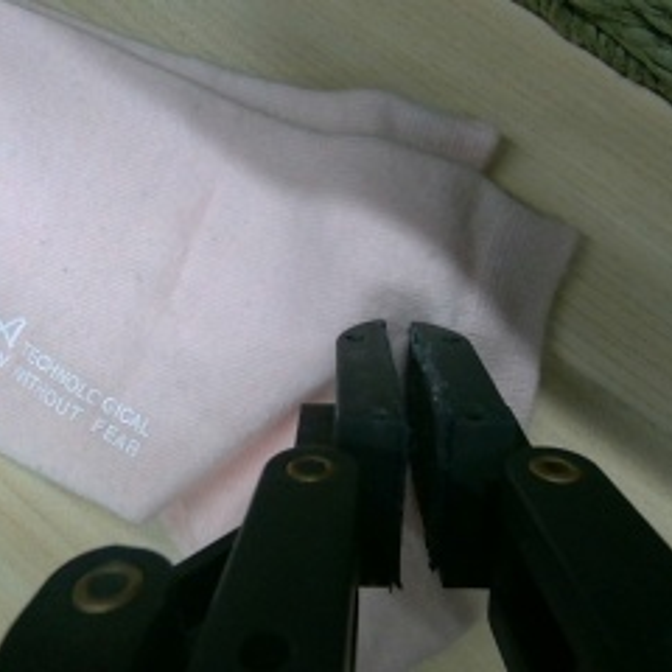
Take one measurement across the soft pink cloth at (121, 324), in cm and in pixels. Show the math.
Physical size ≈ 7.7 cm
Endpoints: (81, 493), (184, 60)
Apparent size = √((184 − 81)² + (493 − 60)²) = 445 px
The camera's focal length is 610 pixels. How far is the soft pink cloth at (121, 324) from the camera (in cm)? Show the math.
Distance from the camera = focal length × physical size / apparent size = 610 × 7.7 / 445 = 10.6 cm
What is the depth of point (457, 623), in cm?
9.7
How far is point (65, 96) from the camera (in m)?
0.102
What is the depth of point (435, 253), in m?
0.094
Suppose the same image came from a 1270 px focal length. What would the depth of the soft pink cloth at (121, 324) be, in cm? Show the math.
Distance from the camera = focal length × physical size / apparent size = 1270 × 7.7 / 445 = 22.0 cm
